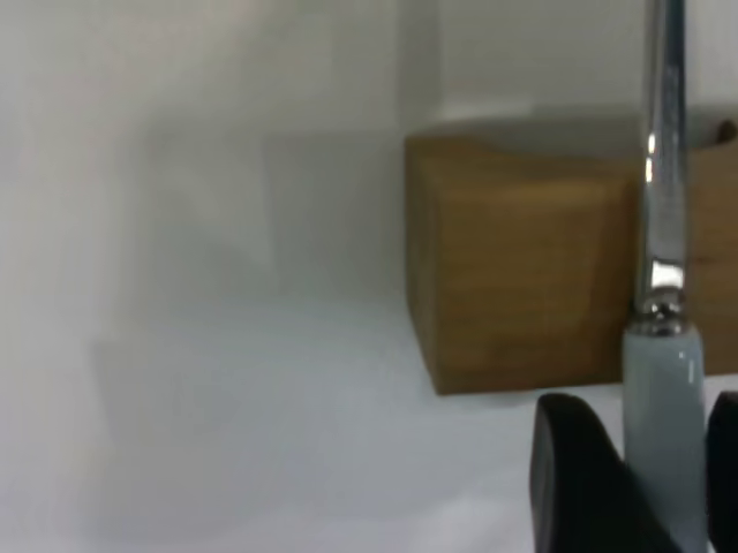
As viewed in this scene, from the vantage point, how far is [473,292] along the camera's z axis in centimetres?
9.3

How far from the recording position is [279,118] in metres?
0.12

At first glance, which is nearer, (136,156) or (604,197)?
(604,197)

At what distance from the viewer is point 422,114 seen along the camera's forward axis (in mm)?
119

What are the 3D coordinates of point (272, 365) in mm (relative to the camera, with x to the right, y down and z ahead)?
(-20, 16, 135)

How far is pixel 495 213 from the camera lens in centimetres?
9.0

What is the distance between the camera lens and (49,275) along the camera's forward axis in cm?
12.4

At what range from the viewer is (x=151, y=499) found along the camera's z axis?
14.6 centimetres

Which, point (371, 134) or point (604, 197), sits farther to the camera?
point (371, 134)

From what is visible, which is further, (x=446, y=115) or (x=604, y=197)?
(x=446, y=115)

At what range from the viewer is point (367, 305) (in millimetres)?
132

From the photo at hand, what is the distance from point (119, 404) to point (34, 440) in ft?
0.06

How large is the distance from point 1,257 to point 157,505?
5.9 cm

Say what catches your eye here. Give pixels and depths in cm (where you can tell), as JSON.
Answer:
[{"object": "handle", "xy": [663, 438]}, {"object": "wooden block", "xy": [519, 265], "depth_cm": 9.2}]

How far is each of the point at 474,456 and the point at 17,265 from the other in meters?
0.10

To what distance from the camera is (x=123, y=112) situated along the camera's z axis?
11.4cm

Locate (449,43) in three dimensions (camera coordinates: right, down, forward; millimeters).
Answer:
(12, -39, 115)

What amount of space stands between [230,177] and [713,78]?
84 millimetres
